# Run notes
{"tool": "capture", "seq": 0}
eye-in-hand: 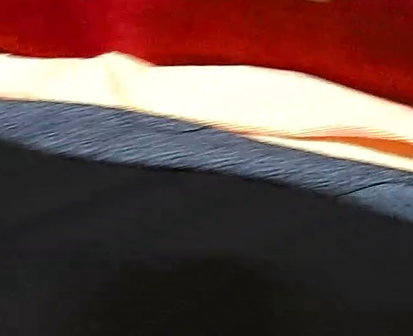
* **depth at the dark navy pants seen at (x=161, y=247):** 22 cm
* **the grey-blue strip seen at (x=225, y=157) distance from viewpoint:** 25 cm
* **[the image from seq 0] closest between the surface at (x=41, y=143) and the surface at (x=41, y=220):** the surface at (x=41, y=220)
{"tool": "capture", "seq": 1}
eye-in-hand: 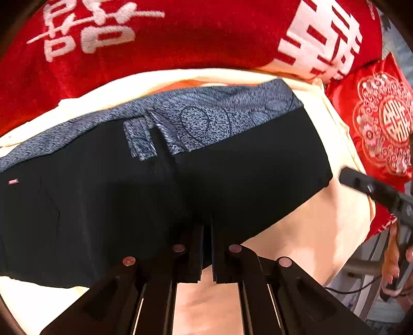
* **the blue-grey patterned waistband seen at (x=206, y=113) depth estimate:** 17 cm
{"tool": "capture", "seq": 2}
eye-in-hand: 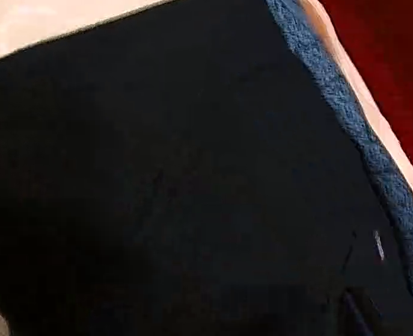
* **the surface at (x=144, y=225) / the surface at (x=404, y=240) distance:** 14 cm
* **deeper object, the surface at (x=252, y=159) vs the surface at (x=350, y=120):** the surface at (x=350, y=120)
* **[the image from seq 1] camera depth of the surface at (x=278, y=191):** 16 cm
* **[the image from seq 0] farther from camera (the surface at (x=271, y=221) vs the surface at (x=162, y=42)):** the surface at (x=162, y=42)
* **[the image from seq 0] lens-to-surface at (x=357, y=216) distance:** 23 cm
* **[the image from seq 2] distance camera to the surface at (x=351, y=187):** 16 cm
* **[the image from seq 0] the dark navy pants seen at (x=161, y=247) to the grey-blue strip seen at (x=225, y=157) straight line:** 7 cm
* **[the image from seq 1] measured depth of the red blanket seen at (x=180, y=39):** 15 cm
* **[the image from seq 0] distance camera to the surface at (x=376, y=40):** 23 cm
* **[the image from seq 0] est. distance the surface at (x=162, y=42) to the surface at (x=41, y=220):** 16 cm
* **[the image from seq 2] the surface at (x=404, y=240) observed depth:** 17 cm
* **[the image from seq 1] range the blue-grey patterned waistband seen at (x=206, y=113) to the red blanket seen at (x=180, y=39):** 12 cm
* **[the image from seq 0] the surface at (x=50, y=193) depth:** 25 cm
